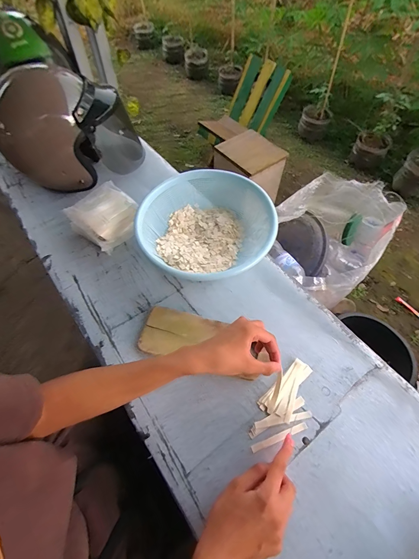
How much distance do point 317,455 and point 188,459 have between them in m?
0.196

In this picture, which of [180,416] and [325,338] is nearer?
[180,416]

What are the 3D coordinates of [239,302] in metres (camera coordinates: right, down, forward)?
(0.061, 0.047, 0.575)

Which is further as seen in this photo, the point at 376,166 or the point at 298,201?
the point at 376,166

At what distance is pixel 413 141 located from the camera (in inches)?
85.99

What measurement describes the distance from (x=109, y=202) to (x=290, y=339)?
0.474m

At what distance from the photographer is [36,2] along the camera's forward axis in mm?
863

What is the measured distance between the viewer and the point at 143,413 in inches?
18.17

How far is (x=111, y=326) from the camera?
0.544 m

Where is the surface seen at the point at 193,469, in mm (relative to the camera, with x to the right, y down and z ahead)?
(-24, 285, 420)

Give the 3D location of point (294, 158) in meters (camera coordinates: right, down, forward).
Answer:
(0.726, -1.037, 2.395)

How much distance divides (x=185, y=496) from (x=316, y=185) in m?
0.752

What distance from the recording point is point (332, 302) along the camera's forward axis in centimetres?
73.4

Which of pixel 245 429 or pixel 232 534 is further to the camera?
pixel 245 429

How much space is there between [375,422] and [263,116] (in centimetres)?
199.3

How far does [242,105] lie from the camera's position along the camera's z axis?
2.088 metres

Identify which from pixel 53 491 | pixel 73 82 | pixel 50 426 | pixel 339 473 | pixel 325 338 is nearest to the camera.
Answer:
pixel 53 491

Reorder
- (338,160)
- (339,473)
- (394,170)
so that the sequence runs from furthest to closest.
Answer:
(338,160), (394,170), (339,473)

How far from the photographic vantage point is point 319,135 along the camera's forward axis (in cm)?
243.3

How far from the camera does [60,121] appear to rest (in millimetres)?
669

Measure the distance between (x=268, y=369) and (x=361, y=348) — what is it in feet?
0.713

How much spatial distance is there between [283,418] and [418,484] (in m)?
0.202

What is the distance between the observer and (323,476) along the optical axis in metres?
0.411
